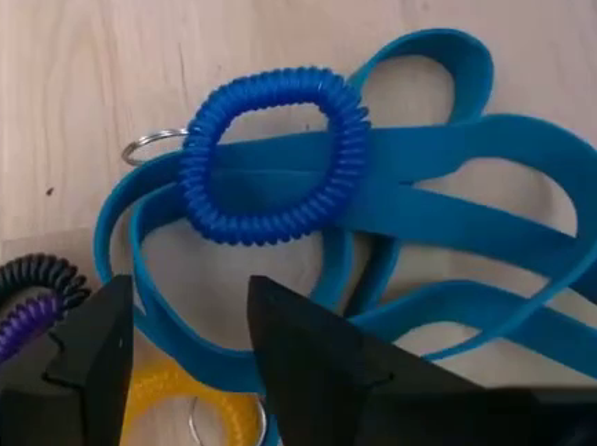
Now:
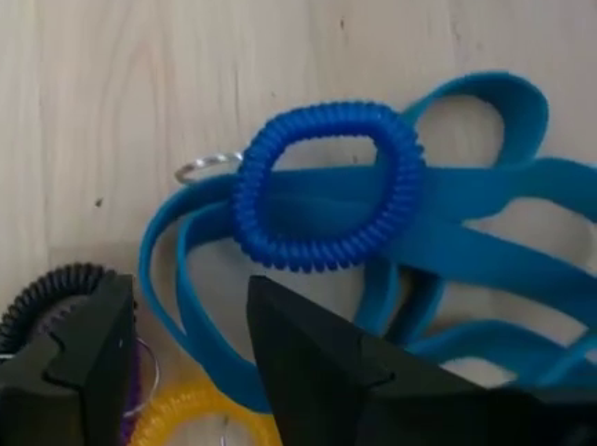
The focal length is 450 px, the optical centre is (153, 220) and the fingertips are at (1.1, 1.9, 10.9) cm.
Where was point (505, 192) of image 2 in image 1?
[455, 149]
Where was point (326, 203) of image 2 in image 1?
[272, 173]
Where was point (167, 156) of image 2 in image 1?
[116, 139]
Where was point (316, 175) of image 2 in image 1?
[263, 146]
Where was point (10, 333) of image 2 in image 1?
out of view
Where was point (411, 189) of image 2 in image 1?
[358, 152]
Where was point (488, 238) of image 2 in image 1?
[444, 199]
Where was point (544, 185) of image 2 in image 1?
[494, 140]
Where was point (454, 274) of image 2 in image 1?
[411, 237]
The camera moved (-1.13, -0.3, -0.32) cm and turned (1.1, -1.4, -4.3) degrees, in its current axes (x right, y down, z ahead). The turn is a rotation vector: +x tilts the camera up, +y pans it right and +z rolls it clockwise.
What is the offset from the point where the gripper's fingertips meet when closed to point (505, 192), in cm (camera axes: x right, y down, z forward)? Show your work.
Same point in image 1: (455, 149)
Lens distortion: small
Without the rotation = (455, 149) rotated by (-1.1, 1.4, 4.3) degrees = (475, 180)
Shift in x = 475 − 505 = -30 px
Pixels from centre = 475 − 153 = 322 px
Depth = (focal length × move right − pixels from centre × move ahead) / shift = (450 × (-1.13) − 322 × (-0.32)) / (-30) = (-508.5 − (-103.04)) / (-30) = -405.46 / (-30) = 13.5 cm
Right of the camera ≈ 10.7 cm
Down from the camera ≈ -0.9 cm
From the fingertips = (right, down, depth) − fingertips = (10.7, -0.9, 13.5) − (1.1, 1.9, 10.9) = (9.6, -2.8, 2.6) cm
Is that point where the fingertips would close? no
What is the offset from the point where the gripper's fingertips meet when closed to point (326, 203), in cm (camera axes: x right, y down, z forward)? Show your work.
Same point in image 1: (272, 173)
Lens distortion: small
Without the rotation = (272, 173) rotated by (-1.1, 1.4, 4.3) degrees = (287, 191)
Shift in x = 287 − 326 = -39 px
Pixels from centre = 287 − 153 = 134 px
Depth = (focal length × move right − pixels from centre × move ahead) / shift = (450 × (-1.13) − 134 × (-0.32)) / (-39) = (-508.5 − (-42.88)) / (-39) = -465.62 / (-39) = 11.9 cm
Right of the camera = (x − centre x) × depth / focal length = (326 − 153) × 11.9 / 450 = 4.6 cm
Down from the camera = (y − centre y) × depth / focal length = (203 − 220) × 11.9 / 450 = -0.4 cm
From the fingertips = (right, down, depth) − fingertips = (4.6, -0.4, 11.9) − (1.1, 1.9, 10.9) = (3.5, -2.3, 1.0) cm
Is that point where the fingertips would close? no
